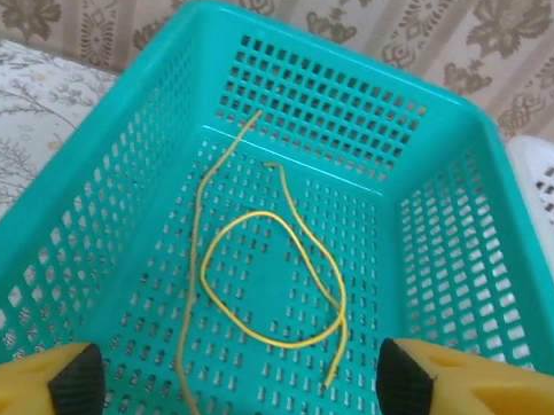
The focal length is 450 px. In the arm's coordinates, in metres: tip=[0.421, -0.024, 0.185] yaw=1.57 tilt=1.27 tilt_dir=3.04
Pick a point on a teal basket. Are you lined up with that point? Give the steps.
Teal basket: at (400, 177)
Spot straight below the gripper: below the picture
Gap right in the picture ≈ 0.192 m
Gap up in the picture ≈ 0.257 m
Picture right, in the arm's axes = (cos(yaw), sin(yaw)) = (cos(1.57), sin(1.57)) = (0.001, 1.000)
Picture up, in the arm's axes = (-sin(yaw), cos(yaw)) = (-1.000, 0.001)
Move = gap right × picture right + gap up × picture up = 0.192 × (0.001, 1.000) + 0.257 × (-1.000, 0.001) = (-0.257, 0.192) m
Target = tip + move = (0.421, -0.024) + (-0.257, 0.192) = (0.164, 0.168) m
Distance to move = √((-0.257)² + 0.192²) = 0.321 m
Lined up (within 0.02 m)? 0.321 ≥ 0.02, so no
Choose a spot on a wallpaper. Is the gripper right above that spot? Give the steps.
Wallpaper: at (476, 7)
Spot straight below the gripper: below the picture
Gap right in the picture ≈ 0.216 m
Gap up in the picture ≈ 0.344 m
Picture right, in the arm's axes = (cos(yaw), sin(yaw)) = (cos(1.57), sin(1.57)) = (0.001, 1.000)
Picture up, in the arm's axes = (-sin(yaw), cos(yaw)) = (-1.000, 0.001)
Move = gap right × picture right + gap up × picture up = 0.216 × (0.001, 1.000) + 0.344 × (-1.000, 0.001) = (-0.344, 0.216) m
Target = tip + move = (0.421, -0.024) + (-0.344, 0.216) = (0.077, 0.192) m
Distance to move = √((-0.344)² + 0.216²) = 0.406 m
Lined up (within 0.02 m)? 0.406 ≥ 0.02, so no
